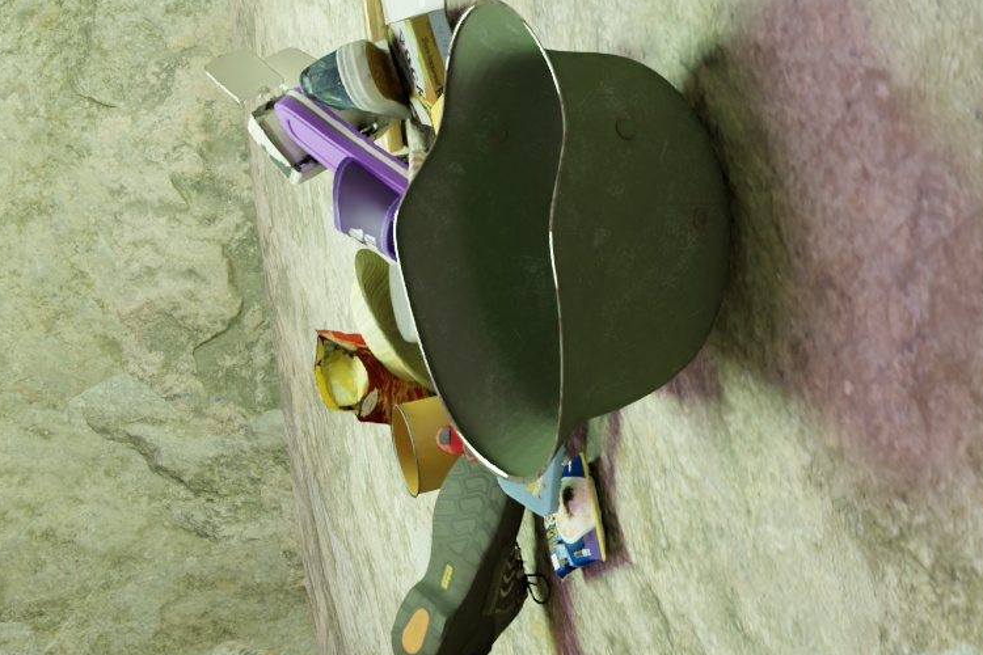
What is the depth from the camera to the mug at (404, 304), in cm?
129.1
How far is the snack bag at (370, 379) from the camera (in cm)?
138.4
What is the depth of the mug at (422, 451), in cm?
128.3
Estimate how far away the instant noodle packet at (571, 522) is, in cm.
102.0
